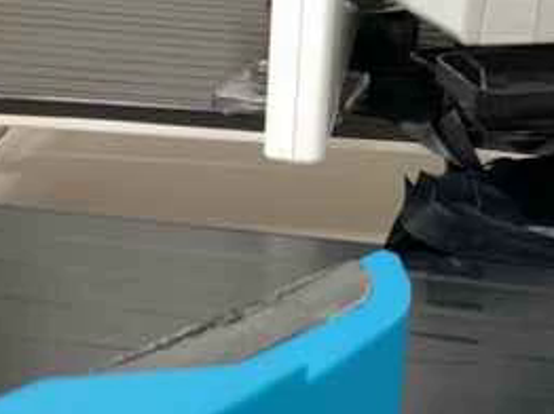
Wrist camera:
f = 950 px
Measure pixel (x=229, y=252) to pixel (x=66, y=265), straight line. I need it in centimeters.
4.1cm
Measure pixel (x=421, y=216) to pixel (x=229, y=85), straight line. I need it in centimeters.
13.3cm
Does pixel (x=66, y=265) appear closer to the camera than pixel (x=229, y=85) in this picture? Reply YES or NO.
YES
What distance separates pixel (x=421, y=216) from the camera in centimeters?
29.1cm
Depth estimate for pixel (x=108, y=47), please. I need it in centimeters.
44.5cm
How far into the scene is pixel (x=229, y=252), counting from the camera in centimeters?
26.1cm
